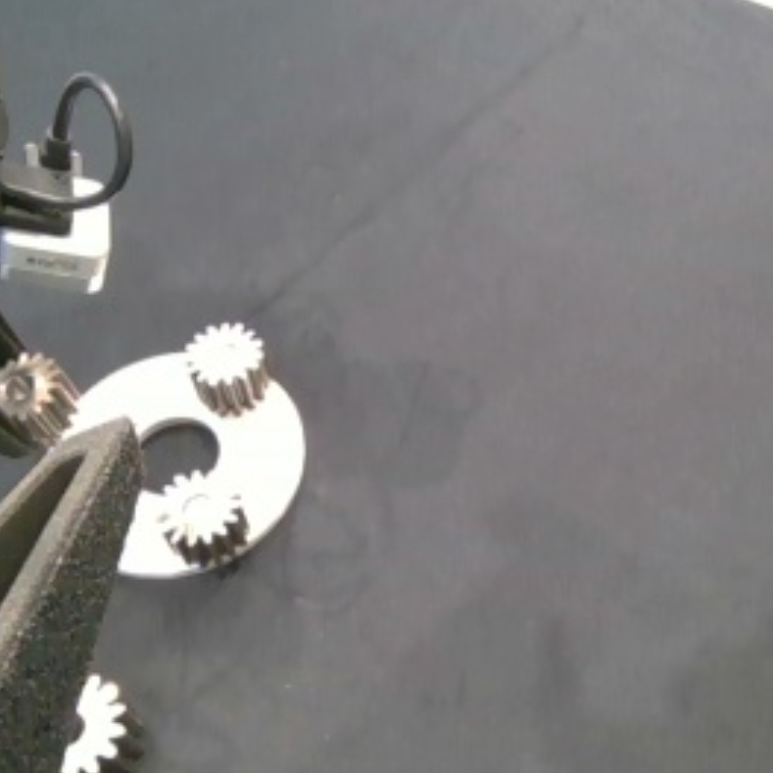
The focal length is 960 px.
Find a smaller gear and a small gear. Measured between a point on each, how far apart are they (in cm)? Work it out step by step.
Smaller gear: at (204, 515), depth ~ 45.6 cm
Small gear: at (230, 371), depth ~ 50.5 cm
Difference across the image ~ 7.5 cm
Depth difference = 50.5 - 45.6 = 4.9 cm
Total distance = sqrt(difference across the image**2 + depth difference**2) = sqrt(7.5**2 + 4.9**2) = 9.0 cm
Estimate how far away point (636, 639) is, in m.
0.455
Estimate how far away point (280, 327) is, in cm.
56.1
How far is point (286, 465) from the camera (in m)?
0.503
